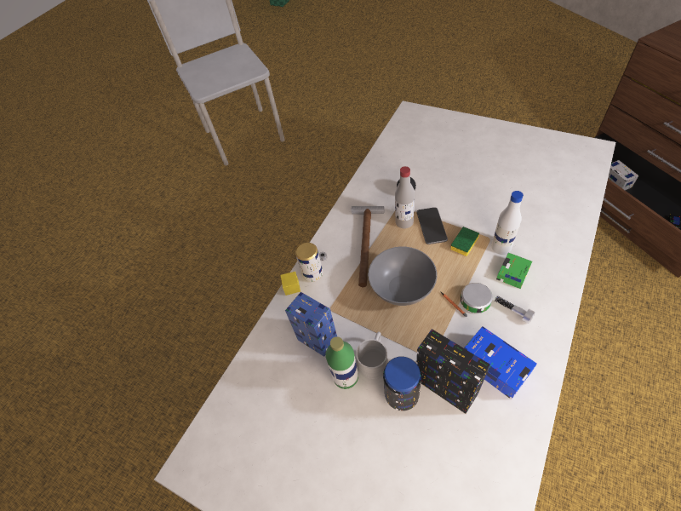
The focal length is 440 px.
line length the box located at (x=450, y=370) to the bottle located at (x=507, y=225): 50 cm
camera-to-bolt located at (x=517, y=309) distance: 119 cm
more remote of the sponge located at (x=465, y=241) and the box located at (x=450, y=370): the sponge
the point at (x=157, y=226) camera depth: 242 cm
